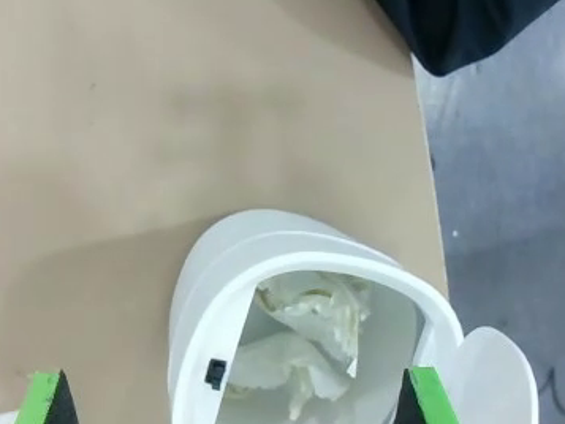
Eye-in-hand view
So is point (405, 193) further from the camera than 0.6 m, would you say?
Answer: no
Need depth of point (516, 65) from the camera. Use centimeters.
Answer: approx. 136.1 cm
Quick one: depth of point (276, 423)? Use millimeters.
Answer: approx. 349 mm
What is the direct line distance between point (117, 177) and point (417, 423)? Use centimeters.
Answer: approx. 27.1 cm
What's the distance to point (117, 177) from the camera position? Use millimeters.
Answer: approx. 346 mm
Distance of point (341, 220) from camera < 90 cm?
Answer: yes
